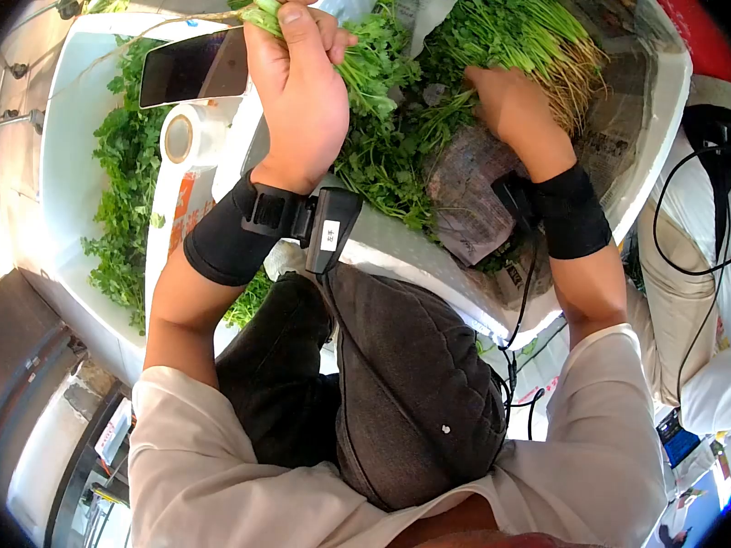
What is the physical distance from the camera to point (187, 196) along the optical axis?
11.29 inches

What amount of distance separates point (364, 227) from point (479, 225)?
17.3 centimetres

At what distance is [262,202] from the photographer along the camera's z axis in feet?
0.618

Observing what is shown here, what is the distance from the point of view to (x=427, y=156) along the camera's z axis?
377mm

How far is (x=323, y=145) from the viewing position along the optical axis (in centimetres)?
17.0

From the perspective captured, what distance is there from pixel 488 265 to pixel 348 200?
309 millimetres

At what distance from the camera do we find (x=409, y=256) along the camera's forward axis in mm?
309

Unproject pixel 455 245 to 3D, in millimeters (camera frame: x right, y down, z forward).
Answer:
(132, -41, 397)

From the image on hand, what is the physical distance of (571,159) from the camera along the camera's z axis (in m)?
0.199

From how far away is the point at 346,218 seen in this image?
0.209 m

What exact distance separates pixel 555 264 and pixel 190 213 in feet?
1.477

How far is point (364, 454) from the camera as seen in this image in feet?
0.537

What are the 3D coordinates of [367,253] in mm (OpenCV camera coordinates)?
(2, -20, 276)

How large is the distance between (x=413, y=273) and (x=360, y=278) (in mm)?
56

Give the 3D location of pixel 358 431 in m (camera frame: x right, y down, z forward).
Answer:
(-0.005, 0.110, 0.173)

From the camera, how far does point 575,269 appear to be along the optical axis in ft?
0.746
